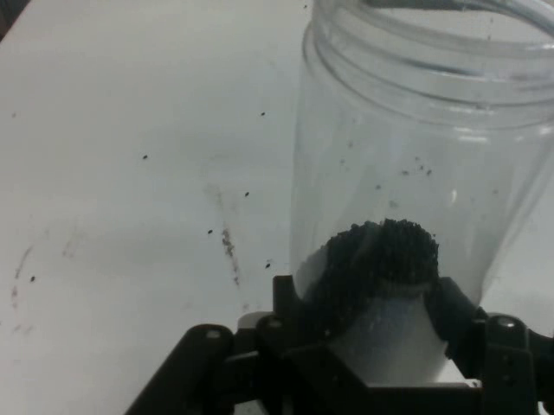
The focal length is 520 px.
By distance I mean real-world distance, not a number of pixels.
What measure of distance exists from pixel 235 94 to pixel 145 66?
0.080m

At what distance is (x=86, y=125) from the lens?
37.3 centimetres

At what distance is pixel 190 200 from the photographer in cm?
32.8

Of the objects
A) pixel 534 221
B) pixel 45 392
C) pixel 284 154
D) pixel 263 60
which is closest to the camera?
pixel 45 392

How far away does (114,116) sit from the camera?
37.9 centimetres

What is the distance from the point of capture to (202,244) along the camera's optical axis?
307mm

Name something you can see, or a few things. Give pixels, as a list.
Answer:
- jar [415,172]

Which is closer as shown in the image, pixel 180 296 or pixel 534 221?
pixel 180 296

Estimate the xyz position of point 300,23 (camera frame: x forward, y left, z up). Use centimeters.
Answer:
(45.6, -2.1, 16.0)

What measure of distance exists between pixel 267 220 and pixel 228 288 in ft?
0.169

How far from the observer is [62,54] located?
428 millimetres

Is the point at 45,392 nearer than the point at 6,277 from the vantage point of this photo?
Yes

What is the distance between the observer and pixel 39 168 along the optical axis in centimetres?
34.7

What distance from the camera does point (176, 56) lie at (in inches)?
16.76

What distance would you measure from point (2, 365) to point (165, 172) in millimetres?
145

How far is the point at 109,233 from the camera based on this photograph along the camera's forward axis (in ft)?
1.024

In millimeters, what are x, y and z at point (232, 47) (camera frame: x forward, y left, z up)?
(434, 37, 133)
